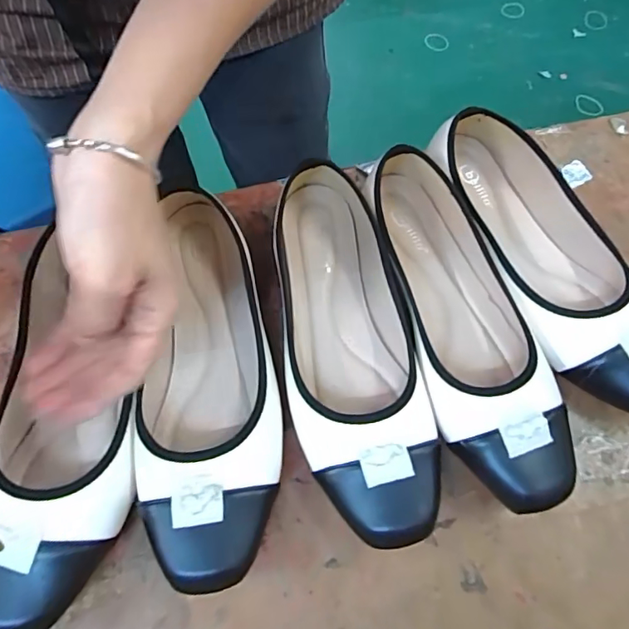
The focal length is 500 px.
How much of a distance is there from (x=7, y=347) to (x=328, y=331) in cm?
22.3

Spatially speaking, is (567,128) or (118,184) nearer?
(118,184)

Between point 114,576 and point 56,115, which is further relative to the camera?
point 56,115

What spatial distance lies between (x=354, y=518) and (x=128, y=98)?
0.247 meters

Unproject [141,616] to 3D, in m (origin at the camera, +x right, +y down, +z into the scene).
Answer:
(-0.097, 0.169, 0.292)

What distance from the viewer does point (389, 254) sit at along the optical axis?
0.328 metres

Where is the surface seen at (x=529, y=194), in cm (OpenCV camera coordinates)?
(16.1, -9.1, 37.2)

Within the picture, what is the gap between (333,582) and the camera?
11.92 inches

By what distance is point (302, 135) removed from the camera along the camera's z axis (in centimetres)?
54.0

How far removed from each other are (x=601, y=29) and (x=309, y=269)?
165.2 centimetres

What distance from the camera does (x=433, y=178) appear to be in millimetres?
368

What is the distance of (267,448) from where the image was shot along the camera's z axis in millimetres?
312

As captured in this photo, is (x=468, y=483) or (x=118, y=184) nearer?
(x=118, y=184)

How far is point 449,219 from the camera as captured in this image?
368mm

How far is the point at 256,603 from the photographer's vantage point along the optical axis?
0.298 meters

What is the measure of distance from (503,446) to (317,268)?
6.50 inches

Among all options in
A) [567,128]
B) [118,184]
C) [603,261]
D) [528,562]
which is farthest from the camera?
[567,128]

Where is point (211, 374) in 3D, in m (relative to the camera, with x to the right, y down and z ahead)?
(-0.068, 0.039, 0.332)

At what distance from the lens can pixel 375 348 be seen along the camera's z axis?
34.0 centimetres

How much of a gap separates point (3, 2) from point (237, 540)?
17.01 inches

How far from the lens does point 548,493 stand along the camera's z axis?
29.0cm

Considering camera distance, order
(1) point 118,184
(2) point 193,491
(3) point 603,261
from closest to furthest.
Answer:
(1) point 118,184 < (2) point 193,491 < (3) point 603,261

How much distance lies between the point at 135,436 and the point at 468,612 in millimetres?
216
